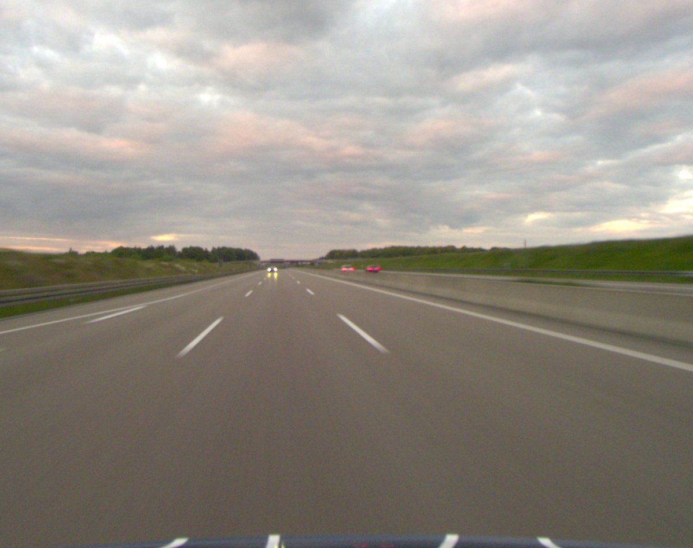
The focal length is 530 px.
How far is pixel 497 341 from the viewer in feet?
38.0

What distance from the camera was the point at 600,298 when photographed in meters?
11.9

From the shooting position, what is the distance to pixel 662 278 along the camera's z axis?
135ft

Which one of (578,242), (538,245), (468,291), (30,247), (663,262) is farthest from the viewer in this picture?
(538,245)

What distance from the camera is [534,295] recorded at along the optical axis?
1478 centimetres

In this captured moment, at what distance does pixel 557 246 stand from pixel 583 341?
189 ft

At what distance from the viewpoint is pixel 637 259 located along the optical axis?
158 feet

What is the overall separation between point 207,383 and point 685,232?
50.7 meters

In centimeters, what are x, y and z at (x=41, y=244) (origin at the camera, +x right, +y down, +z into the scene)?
(-2148, -206, 3422)

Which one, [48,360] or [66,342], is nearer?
[48,360]

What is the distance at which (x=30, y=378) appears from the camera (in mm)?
7715

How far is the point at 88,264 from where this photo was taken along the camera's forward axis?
38.5m

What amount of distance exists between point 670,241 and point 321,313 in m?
40.1

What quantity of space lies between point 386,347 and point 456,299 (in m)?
10.3

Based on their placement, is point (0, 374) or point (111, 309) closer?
point (0, 374)

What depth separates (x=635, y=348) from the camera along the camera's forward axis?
33.9 ft

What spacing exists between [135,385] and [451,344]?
6.30 m

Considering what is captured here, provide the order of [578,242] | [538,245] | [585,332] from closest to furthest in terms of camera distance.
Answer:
1. [585,332]
2. [578,242]
3. [538,245]

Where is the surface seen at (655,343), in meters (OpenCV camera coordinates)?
(5.25, 1.21, 10.07)

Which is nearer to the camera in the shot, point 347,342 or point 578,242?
point 347,342

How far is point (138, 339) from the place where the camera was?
1171cm

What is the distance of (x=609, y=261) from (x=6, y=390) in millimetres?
52236

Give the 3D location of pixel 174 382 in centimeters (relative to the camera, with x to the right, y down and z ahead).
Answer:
(-253, 157, 735)
